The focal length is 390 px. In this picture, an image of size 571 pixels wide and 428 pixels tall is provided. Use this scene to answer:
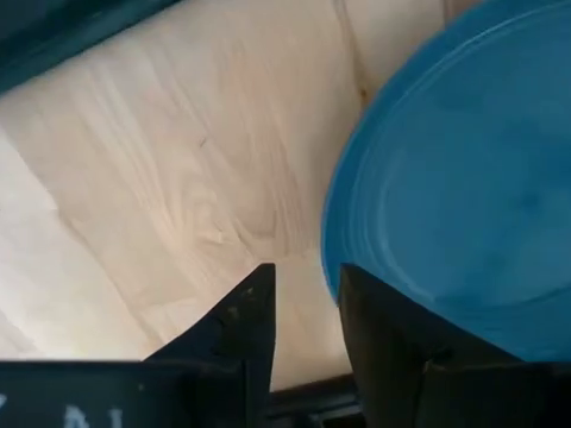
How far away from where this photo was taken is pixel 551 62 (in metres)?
0.18

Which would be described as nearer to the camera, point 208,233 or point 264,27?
point 264,27

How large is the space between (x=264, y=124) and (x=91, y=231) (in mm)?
132

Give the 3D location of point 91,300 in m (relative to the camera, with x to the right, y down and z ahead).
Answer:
(-0.139, 0.061, 0.269)

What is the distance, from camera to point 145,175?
0.23 meters

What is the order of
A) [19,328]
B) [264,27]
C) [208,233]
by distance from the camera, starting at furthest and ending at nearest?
[19,328], [208,233], [264,27]

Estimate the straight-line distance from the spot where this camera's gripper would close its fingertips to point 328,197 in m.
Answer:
0.11

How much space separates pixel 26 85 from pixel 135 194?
3.11 inches

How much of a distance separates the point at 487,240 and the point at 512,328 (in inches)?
2.51

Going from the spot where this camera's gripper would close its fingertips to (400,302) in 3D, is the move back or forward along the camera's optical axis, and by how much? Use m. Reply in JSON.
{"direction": "back", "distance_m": 0.028}

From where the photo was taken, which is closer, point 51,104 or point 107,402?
point 107,402

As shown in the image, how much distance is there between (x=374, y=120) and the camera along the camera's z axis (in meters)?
0.20

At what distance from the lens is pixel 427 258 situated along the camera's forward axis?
0.755 ft

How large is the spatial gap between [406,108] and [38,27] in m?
0.18

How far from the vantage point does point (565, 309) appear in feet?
0.79

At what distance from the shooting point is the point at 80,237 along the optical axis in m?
0.24

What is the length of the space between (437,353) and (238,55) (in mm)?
175

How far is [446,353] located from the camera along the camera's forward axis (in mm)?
61

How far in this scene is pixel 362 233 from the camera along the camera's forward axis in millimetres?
223

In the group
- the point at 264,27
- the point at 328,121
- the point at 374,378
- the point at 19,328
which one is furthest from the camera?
the point at 19,328

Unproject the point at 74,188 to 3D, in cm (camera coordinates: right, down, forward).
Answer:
(-12.7, -1.5, 22.8)

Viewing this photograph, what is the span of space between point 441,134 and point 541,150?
0.05m

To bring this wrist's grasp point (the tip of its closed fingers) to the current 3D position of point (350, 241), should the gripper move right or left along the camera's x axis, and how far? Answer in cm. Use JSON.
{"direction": "right", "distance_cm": 2.9}

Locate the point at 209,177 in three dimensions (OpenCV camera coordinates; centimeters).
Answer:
(-4.5, -2.1, 22.6)

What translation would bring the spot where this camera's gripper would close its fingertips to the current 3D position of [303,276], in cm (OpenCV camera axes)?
(0.5, 2.2, 15.1)

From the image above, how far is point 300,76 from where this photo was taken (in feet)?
0.66
